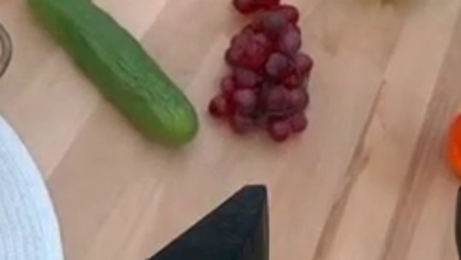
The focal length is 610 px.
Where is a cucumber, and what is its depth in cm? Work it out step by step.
Pixel: (106, 51)
Edge pixels: (85, 75), (130, 34)
Apparent size = √((130 − 85)² + (75 − 34)²) = 61 px
Physical size ≈ 4.2 cm
Distance from the camera = focal length × physical size ÷ apparent size = 610 × 4.2 ÷ 61 = 42.0 cm
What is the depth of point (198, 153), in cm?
44.5
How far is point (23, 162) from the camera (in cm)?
39.7
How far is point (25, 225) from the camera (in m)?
0.383
